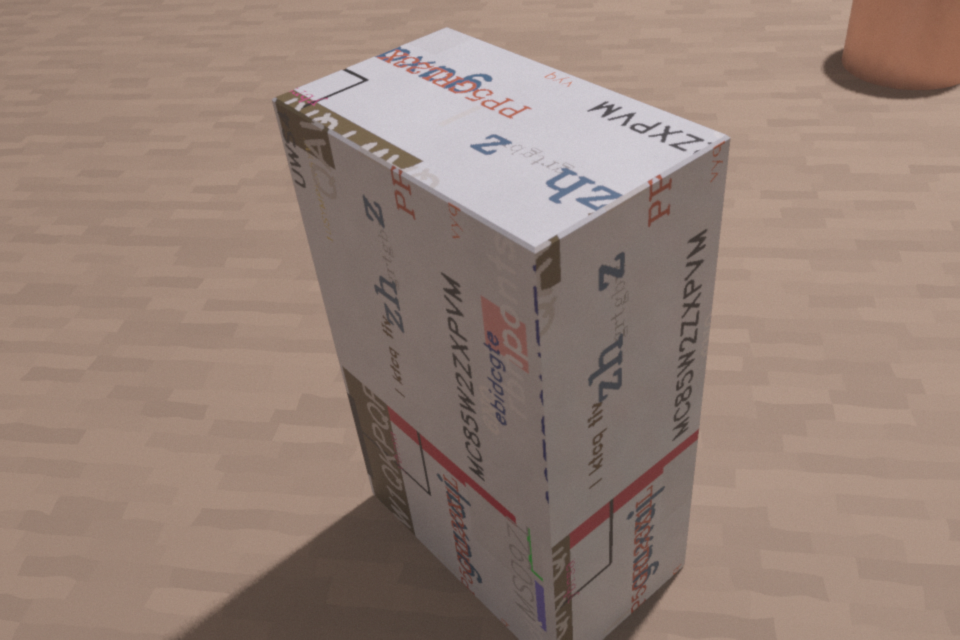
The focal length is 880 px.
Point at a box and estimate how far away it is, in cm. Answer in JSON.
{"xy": [516, 315], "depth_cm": 19.1}
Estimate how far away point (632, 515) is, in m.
0.261
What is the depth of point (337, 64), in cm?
66.9
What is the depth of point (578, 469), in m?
0.226
